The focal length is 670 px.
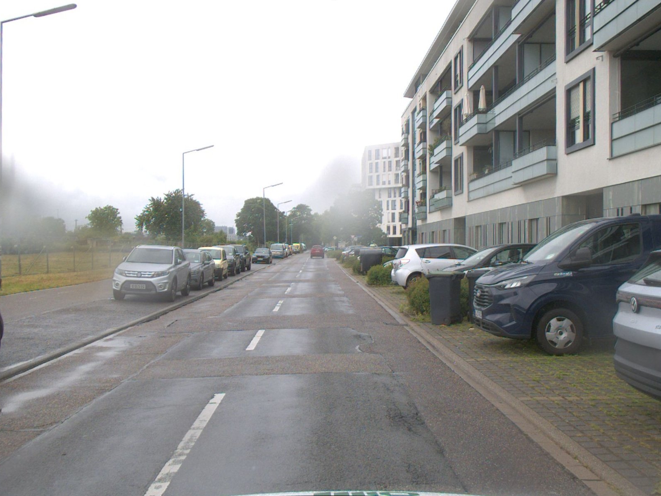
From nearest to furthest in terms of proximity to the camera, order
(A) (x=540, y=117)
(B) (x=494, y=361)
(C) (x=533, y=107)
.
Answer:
(B) (x=494, y=361), (C) (x=533, y=107), (A) (x=540, y=117)

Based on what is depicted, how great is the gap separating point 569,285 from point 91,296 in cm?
1657

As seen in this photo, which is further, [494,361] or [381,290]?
[381,290]

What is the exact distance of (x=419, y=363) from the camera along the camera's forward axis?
922cm

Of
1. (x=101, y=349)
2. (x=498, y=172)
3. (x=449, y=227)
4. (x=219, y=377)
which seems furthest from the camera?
(x=449, y=227)

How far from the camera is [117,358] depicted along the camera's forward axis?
1042 centimetres

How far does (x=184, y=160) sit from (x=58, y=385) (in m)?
44.4

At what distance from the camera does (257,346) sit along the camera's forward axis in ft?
35.1

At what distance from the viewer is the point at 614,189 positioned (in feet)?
74.4

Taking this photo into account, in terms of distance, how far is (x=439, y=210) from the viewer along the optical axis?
54.7 meters

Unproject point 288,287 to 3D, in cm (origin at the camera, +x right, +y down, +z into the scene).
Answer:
(-172, 156, 2734)

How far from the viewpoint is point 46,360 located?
9.99 m

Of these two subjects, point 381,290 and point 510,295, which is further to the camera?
point 381,290

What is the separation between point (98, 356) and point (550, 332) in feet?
22.8

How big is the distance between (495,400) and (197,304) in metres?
14.6

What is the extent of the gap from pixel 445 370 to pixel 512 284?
1.92 m

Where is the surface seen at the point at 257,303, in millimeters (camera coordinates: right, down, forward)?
(-2168, 1565, 19821)

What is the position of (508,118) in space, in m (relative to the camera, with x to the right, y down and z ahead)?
(9.43, -6.54, 35.33)

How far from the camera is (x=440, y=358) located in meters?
9.81

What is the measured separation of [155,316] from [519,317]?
9.95m

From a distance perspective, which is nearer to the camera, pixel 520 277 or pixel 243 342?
pixel 520 277

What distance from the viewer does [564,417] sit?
616cm

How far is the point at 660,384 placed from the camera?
541cm
